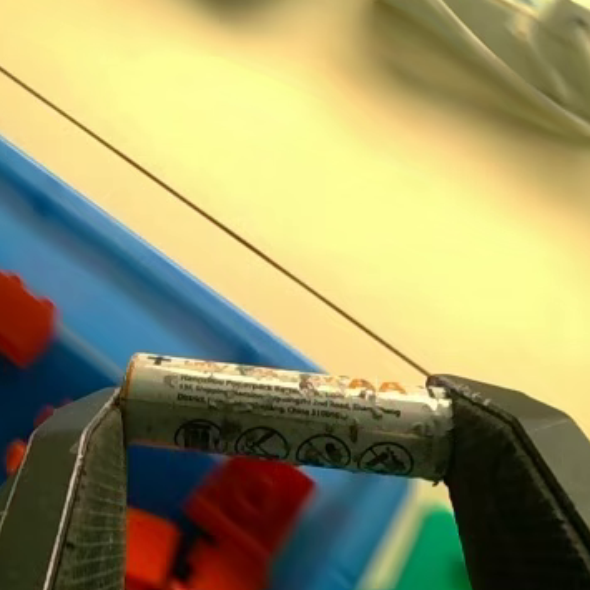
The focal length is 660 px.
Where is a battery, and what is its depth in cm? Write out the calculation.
Pixel: (290, 416)
Edges: (120, 395), (450, 436)
Span in pixels = sqrt((450 - 120)^2 + (436 - 395)^2) = 333 px
Physical span ≈ 4.8 cm
Distance from the camera = focal length * physical span / span in pixels = 660 * 4.8 / 333 = 9.5 cm
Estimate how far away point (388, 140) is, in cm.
33.6
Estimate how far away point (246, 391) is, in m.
0.097
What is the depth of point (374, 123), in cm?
34.1
